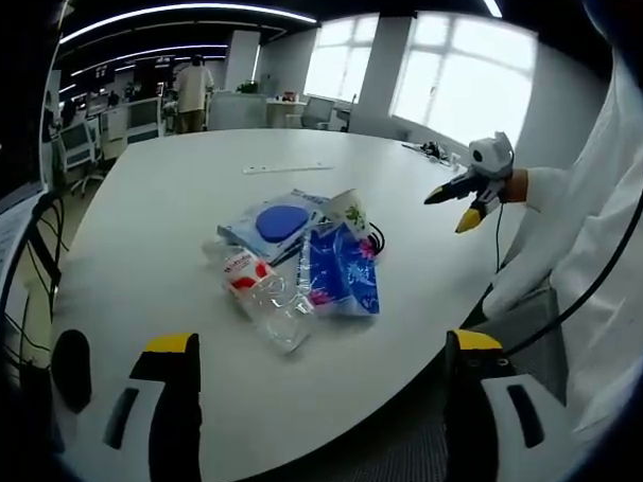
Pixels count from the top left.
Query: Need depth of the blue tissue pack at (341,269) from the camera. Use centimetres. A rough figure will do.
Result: About 28 centimetres.
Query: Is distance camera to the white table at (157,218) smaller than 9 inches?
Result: No.
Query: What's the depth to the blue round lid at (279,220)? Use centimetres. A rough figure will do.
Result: About 38 centimetres.
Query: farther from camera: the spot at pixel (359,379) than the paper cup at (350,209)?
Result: No.
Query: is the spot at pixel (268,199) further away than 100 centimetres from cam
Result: No.
